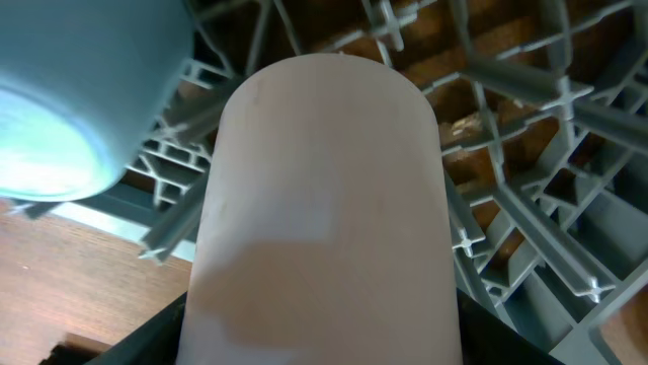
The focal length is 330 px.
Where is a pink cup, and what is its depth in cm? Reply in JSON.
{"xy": [324, 203], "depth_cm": 6.8}
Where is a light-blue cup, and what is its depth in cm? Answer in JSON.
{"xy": [70, 112], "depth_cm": 9.6}
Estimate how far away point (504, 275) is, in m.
0.224
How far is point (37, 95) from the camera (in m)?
0.090
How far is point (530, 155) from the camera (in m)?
0.191
